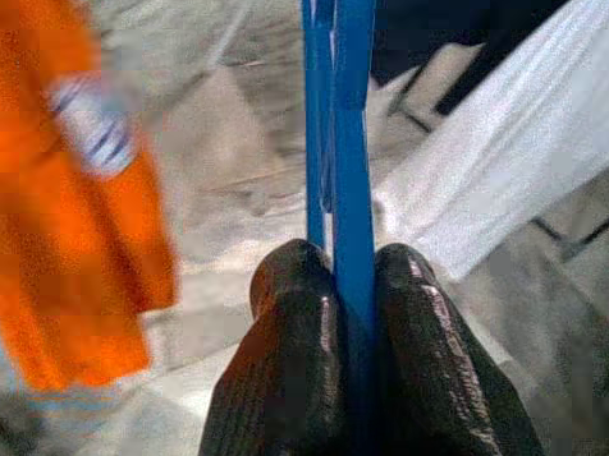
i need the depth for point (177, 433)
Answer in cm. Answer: 75.8
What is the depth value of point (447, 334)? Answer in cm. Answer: 6.6
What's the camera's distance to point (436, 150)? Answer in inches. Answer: 28.5
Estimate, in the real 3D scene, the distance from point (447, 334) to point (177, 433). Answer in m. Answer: 0.780
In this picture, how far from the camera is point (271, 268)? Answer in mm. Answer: 83
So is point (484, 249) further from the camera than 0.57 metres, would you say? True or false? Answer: True.
